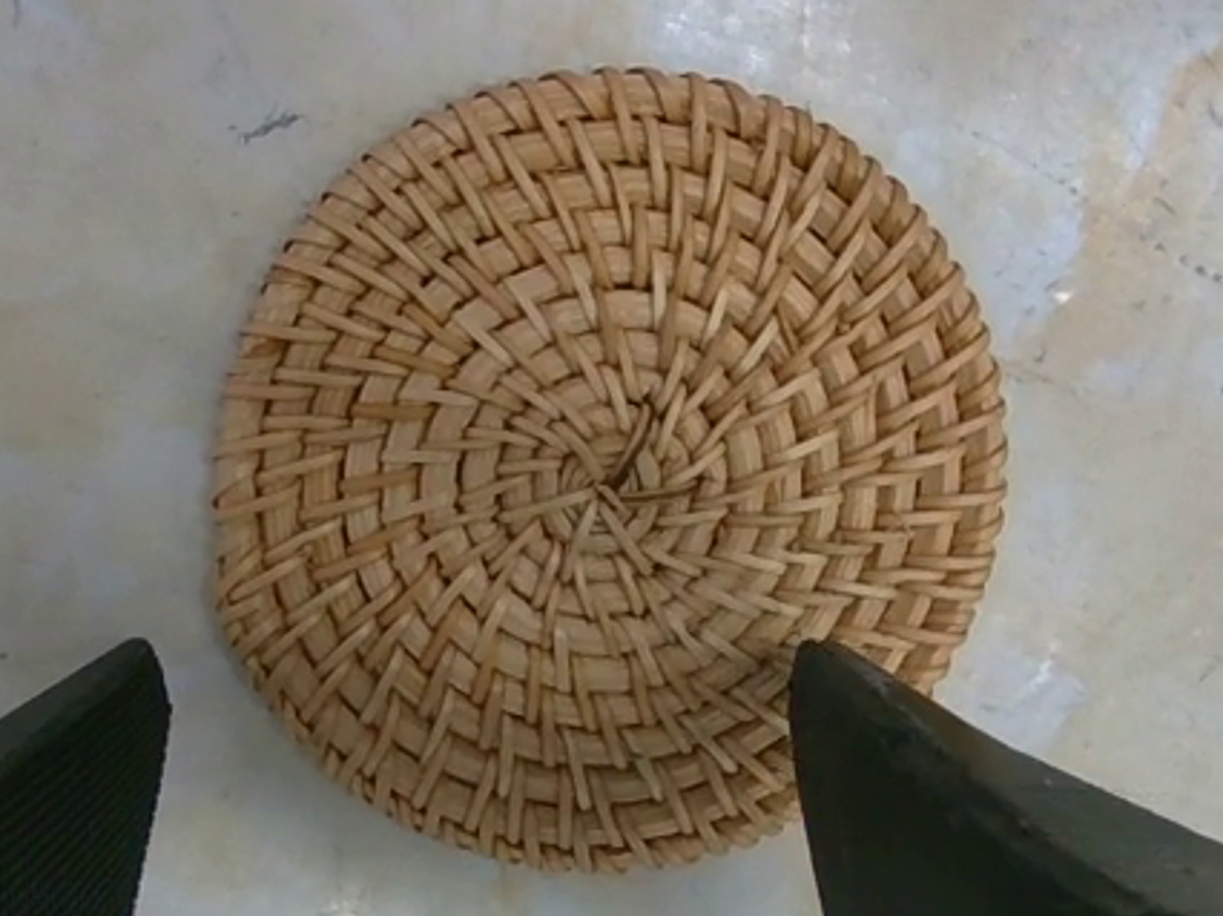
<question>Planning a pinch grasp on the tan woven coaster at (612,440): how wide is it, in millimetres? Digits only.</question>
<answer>96</answer>
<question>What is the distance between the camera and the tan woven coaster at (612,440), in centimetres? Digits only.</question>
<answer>15.1</answer>
